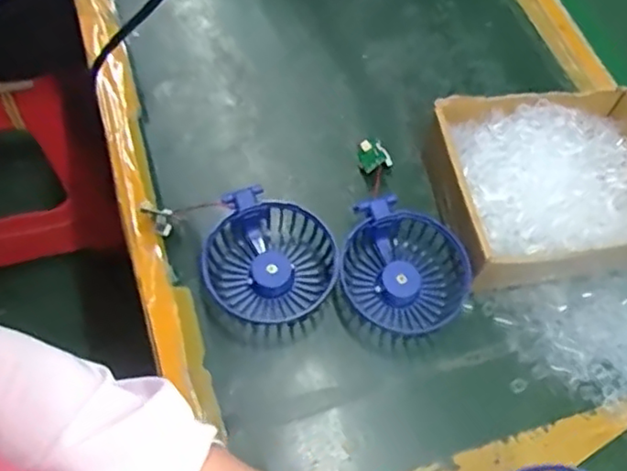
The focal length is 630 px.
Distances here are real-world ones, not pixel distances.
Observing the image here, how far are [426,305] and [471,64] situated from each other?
0.238 m

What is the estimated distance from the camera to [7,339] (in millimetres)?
367

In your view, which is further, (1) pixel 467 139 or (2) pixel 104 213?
(2) pixel 104 213

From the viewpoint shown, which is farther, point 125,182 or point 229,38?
point 229,38

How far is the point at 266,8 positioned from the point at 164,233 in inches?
9.49

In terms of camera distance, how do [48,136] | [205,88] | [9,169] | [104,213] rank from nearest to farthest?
[205,88] < [48,136] < [104,213] < [9,169]

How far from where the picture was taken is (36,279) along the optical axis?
1143 mm

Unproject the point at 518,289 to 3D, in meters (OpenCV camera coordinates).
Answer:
(0.149, 0.039, 0.455)

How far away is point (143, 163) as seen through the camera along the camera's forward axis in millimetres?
499

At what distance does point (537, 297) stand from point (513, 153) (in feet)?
0.345

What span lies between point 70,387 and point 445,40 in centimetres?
41.9

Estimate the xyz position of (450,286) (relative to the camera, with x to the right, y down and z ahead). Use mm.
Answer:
(99, 37, 453)

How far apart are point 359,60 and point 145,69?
18.4 cm

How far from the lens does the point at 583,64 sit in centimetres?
56.6

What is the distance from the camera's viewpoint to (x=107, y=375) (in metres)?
0.361

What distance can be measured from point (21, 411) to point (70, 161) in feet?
2.355

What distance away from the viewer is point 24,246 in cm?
110.8

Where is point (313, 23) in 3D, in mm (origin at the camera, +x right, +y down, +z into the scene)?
(0, -193, 577)

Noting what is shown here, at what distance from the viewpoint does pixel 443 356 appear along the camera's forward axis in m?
0.436

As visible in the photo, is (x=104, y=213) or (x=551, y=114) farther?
(x=104, y=213)

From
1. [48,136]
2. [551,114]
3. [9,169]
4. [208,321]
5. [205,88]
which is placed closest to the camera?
[208,321]

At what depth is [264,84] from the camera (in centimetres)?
54.8

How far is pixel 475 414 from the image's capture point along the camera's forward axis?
418mm
